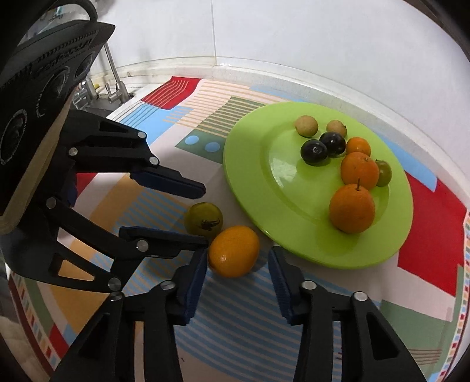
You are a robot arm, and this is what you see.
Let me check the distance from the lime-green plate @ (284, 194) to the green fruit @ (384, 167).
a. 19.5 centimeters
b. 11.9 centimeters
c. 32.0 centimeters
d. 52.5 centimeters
b. 11.9 centimeters
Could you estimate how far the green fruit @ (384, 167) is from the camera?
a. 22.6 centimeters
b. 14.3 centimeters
b. 14.3 centimeters
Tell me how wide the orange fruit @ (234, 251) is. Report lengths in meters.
0.030 meters
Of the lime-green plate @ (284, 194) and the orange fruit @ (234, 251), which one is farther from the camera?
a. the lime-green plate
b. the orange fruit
a. the lime-green plate
